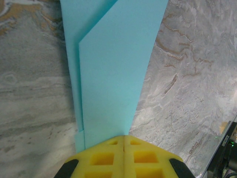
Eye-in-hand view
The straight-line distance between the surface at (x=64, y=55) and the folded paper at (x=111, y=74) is 2.5 centimetres.
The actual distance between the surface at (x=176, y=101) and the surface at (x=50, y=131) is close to 11.5 centimetres.
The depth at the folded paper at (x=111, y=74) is 7.6 centimetres.
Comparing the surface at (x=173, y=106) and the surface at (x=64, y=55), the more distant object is the surface at (x=173, y=106).
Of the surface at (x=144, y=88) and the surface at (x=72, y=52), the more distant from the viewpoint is the surface at (x=144, y=88).
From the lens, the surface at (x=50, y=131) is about 6.3 centimetres away.
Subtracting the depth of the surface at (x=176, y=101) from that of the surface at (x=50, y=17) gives -8.4 centimetres.
